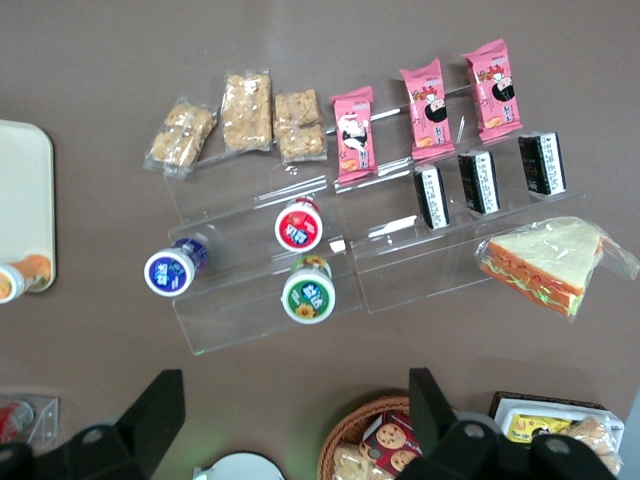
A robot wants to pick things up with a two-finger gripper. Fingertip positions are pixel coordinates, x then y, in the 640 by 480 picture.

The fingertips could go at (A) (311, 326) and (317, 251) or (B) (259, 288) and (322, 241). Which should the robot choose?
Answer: A

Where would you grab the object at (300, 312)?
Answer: [[275, 286], [343, 293]]

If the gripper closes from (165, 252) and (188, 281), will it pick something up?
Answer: No

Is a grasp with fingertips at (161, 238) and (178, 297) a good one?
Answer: Yes

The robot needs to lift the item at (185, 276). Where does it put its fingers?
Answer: [[156, 243], [196, 290]]

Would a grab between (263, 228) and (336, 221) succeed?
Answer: Yes

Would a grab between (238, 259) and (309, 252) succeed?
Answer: No

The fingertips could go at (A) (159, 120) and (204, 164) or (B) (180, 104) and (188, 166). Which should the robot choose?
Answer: A

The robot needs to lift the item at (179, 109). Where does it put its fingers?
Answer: [[155, 126], [209, 153]]

